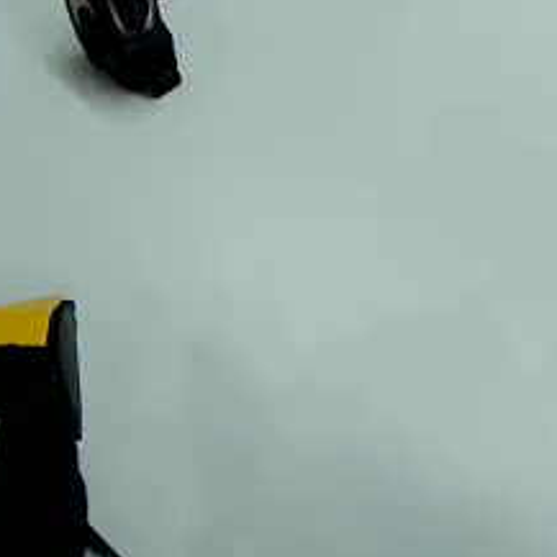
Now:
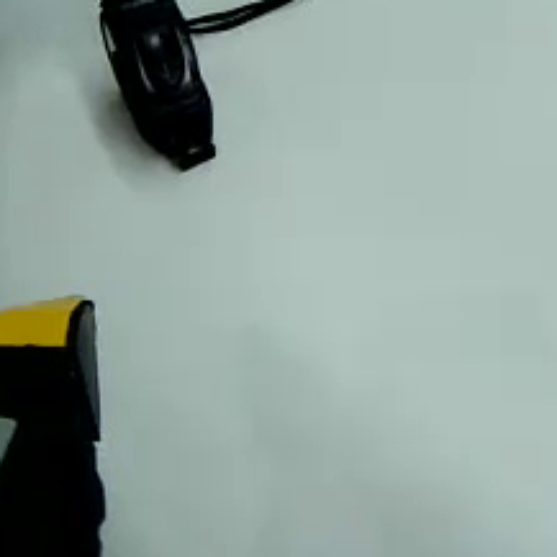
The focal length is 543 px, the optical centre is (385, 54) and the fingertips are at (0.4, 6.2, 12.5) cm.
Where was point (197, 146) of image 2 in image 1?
[168, 74]
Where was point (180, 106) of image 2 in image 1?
[147, 41]
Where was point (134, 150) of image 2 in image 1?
[104, 91]
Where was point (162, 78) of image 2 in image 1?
[132, 14]
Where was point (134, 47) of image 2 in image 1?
out of view
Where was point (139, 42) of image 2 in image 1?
out of view
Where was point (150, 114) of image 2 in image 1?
[119, 54]
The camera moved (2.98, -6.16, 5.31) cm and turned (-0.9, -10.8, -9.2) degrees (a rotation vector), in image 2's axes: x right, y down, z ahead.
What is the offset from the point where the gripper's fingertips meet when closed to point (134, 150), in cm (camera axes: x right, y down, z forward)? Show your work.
In image 1: (104, 91)
Lens distortion: too large to triangulate
Estimated depth ≈ 30.1 cm
Right of the camera ≈ -15.2 cm
Down from the camera ≈ 5.8 cm
From the fingertips = (right, down, depth) - fingertips = (-15.2, 5.8, 30.1) - (0.4, 6.2, 12.5) = (-15.6, -0.4, 17.6) cm
Is that point where the fingertips would close? no
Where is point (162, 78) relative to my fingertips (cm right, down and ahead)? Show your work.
In image 1: (132, 14)
Lens distortion: too large to triangulate
Estimated depth ≈ 27.7 cm
Right of the camera ≈ -12.1 cm
Down from the camera ≈ 1.3 cm
From the fingertips = (right, down, depth) - fingertips = (-12.1, 1.3, 27.7) - (0.4, 6.2, 12.5) = (-12.5, -4.9, 15.2) cm
Is that point where the fingertips would close? no
